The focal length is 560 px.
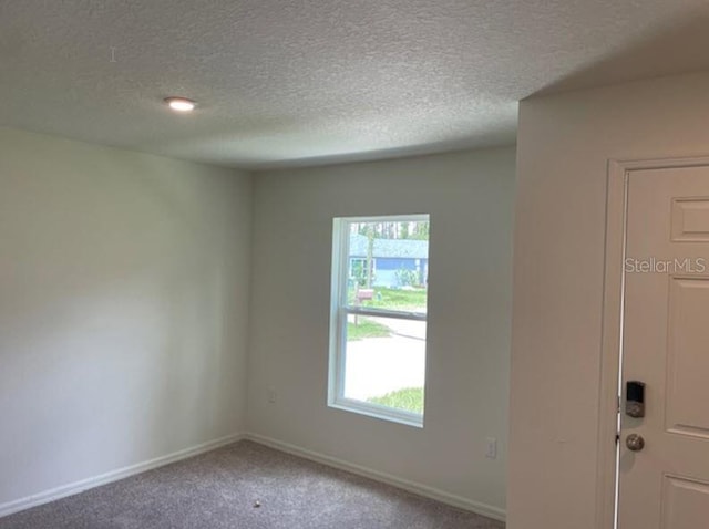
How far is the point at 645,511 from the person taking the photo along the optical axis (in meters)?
2.11

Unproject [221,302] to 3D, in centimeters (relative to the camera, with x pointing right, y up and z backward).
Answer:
(-108, -31, -453)

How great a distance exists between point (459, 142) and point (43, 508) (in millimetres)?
3310

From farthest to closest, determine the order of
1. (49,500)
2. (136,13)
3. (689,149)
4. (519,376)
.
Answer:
(49,500) > (519,376) > (689,149) > (136,13)

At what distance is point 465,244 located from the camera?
3.56 meters

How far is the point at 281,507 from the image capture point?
3.47 metres

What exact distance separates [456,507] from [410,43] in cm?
287

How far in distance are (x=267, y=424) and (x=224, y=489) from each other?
0.94m

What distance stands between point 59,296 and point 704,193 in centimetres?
346

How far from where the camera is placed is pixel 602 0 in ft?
4.86

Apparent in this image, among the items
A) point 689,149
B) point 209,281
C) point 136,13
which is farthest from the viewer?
point 209,281

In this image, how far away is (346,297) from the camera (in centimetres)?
431

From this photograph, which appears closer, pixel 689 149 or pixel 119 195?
pixel 689 149

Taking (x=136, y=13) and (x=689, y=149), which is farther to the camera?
(x=689, y=149)

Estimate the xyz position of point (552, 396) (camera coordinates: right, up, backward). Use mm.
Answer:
(809, -542, -2291)

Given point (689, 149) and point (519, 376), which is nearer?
point (689, 149)

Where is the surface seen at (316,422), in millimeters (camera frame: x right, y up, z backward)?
(-294, -1215, -4309)

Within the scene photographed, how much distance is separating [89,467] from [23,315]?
1.11m

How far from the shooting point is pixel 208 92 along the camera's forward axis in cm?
240

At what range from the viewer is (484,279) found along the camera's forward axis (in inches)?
137

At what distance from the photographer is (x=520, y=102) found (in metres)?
2.40

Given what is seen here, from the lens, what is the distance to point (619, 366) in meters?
2.15

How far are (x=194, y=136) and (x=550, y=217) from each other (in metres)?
2.11
